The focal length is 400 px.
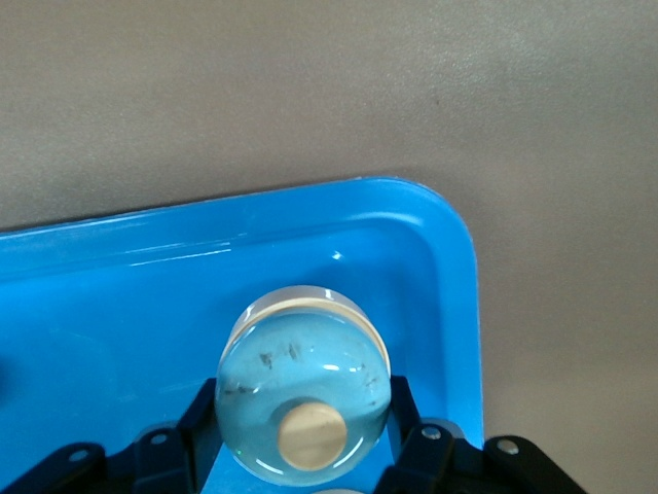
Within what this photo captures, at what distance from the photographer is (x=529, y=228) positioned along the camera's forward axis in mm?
174

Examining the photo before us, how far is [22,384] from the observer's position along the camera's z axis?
18.2 cm

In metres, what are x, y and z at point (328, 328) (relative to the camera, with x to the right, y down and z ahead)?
(-0.001, 0.025, 0.123)

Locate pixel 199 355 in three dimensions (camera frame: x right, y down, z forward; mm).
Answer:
(-60, 49, 181)

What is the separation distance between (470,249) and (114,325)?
0.154 m

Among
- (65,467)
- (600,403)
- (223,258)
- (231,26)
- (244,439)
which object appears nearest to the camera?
(65,467)

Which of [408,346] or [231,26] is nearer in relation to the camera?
[231,26]

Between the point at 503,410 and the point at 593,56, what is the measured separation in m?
0.164

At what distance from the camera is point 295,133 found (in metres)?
0.160

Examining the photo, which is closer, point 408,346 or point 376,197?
point 376,197

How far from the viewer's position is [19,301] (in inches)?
6.75

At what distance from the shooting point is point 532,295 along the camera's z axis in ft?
0.600

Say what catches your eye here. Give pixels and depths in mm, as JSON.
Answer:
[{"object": "pale blue bell", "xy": [298, 355], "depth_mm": 118}]

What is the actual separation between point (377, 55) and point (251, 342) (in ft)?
0.381

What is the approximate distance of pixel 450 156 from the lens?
165 mm

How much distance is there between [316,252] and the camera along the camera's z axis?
169 millimetres

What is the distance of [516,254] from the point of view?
0.581 ft
